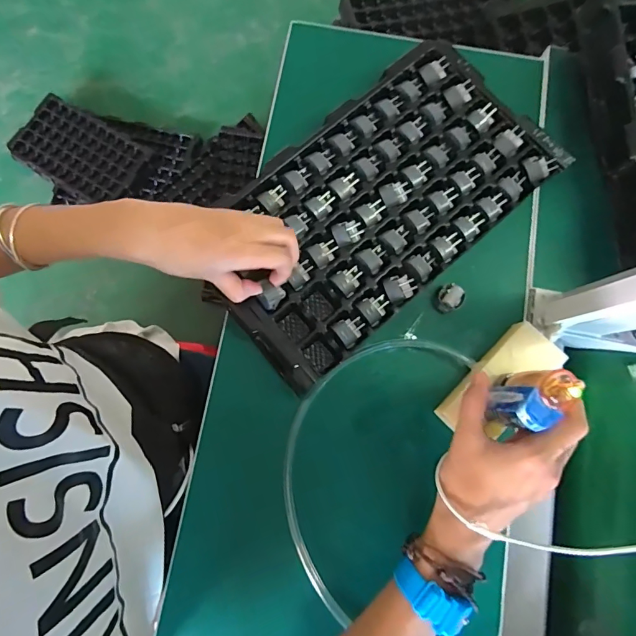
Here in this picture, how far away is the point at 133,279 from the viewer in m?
1.139

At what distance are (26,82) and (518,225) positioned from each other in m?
1.635

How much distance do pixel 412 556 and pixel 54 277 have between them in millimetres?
1138

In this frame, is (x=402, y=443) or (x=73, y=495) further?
(x=402, y=443)

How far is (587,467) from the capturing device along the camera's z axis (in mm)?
554

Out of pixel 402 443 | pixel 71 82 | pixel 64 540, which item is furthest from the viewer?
pixel 71 82

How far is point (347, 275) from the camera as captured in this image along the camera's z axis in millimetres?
421

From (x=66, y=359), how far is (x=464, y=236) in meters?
0.376

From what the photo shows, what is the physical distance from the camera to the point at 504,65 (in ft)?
1.673

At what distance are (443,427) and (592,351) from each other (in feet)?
0.653

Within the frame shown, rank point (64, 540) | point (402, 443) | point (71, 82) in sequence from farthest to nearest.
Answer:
point (71, 82), point (402, 443), point (64, 540)

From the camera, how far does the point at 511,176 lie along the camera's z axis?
448 millimetres

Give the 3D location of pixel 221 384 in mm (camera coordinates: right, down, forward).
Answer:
(-103, 70, 445)

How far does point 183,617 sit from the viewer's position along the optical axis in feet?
1.265

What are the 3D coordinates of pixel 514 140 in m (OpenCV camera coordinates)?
(0.200, -0.184, 0.450)

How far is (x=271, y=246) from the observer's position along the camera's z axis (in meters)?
0.357

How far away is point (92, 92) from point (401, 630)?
1.538 meters

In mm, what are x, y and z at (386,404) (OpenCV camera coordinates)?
(68, 88, 449)

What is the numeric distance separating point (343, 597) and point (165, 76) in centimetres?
153.5

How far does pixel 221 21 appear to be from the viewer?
5.282ft

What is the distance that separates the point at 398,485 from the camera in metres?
0.417

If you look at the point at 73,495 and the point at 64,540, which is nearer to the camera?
the point at 64,540

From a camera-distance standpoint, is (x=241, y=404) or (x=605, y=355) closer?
(x=241, y=404)
